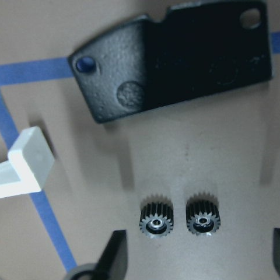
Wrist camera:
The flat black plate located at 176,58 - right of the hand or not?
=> no
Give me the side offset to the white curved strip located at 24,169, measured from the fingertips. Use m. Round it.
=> Measured left/right from the fingertips, the white curved strip located at 24,169 sits 0.08 metres left.
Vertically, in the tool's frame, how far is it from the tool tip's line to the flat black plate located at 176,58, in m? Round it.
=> Measured in the wrist cam image, the flat black plate located at 176,58's vertical distance from the end effector's aim line is 0.10 metres up.
